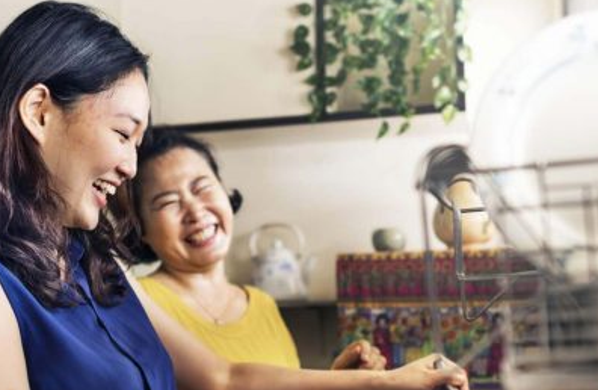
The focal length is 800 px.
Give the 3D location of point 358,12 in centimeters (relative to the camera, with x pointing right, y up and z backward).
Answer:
(15, 45, -202)

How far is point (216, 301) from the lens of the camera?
177cm

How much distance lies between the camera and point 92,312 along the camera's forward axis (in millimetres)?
1112

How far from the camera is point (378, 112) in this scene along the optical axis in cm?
203

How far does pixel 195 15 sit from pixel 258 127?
0.34 m

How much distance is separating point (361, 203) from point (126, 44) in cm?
129

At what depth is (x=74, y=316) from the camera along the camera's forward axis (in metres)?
1.06

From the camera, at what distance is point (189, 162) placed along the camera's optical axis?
171 centimetres

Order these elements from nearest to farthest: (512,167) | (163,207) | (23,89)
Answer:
(512,167) → (23,89) → (163,207)

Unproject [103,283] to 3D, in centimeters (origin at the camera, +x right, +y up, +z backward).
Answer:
(-29, -13, -120)

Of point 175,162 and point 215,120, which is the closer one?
point 175,162

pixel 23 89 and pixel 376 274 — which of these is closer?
pixel 23 89

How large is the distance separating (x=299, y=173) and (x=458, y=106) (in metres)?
0.57

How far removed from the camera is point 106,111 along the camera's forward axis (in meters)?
1.08

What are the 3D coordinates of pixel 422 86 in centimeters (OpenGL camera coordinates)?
(34, 29, -220)

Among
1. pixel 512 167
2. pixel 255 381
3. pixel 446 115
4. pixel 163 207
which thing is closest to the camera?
pixel 512 167

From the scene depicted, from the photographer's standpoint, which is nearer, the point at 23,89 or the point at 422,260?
the point at 23,89

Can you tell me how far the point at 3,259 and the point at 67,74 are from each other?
10.1 inches

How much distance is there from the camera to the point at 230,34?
6.91 feet

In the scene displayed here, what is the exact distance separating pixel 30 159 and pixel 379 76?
3.88 ft

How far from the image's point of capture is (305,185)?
2.38 meters

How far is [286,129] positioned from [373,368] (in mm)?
877

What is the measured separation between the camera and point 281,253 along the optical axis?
2178 mm
